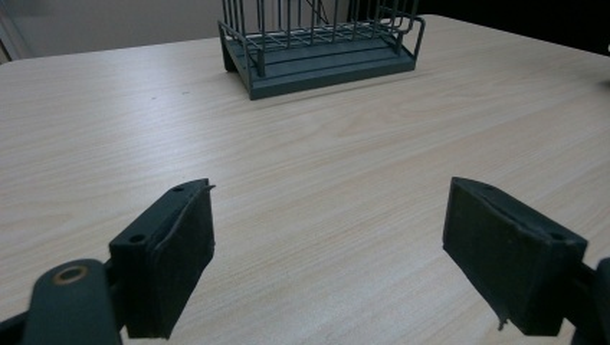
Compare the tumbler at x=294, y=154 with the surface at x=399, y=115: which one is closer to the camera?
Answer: I don't see the tumbler anywhere in the frame.
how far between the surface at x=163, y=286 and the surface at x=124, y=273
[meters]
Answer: Close to 0.009 m.
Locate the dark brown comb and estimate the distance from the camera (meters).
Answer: I don't see a dark brown comb.
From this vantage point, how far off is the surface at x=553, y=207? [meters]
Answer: The camera is 0.235 m from the surface at x=553, y=207.
